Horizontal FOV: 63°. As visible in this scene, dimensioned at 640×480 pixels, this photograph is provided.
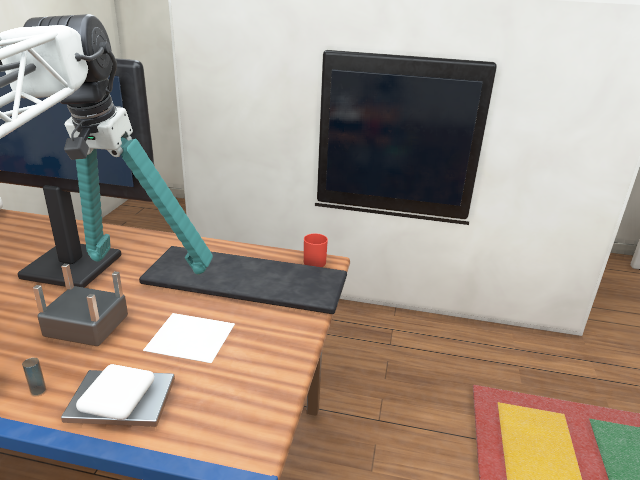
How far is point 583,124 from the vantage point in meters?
2.31

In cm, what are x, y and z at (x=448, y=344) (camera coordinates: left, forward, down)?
(-66.3, 268.7, 53.9)

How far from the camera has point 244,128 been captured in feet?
8.72

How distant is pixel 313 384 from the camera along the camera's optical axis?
2.11m

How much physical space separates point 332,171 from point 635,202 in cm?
223.2

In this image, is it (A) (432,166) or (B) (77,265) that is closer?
(B) (77,265)

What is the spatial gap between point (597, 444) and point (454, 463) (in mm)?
607

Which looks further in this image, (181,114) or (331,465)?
(181,114)

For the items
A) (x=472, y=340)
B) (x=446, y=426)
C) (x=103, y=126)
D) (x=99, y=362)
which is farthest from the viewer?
(x=472, y=340)

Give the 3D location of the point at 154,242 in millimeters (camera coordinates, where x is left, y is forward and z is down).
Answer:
(631, 1986, 10)

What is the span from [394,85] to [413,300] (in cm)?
118.2

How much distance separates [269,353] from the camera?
1.44 metres

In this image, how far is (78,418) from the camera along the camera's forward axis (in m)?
1.19

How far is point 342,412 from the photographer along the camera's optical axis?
2.25 m

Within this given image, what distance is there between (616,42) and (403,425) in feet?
5.97

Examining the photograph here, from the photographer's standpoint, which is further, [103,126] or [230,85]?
[230,85]

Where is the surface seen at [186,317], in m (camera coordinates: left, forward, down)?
(0.402, 1.569, 0.233)

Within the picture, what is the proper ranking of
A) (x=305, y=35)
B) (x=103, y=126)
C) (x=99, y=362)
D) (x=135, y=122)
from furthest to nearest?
1. (x=305, y=35)
2. (x=135, y=122)
3. (x=99, y=362)
4. (x=103, y=126)

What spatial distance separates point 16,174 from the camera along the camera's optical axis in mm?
1650

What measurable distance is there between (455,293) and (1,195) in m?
2.55

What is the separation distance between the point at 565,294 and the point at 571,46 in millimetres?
1226

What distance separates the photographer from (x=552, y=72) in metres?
2.25

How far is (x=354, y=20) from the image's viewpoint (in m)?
2.32
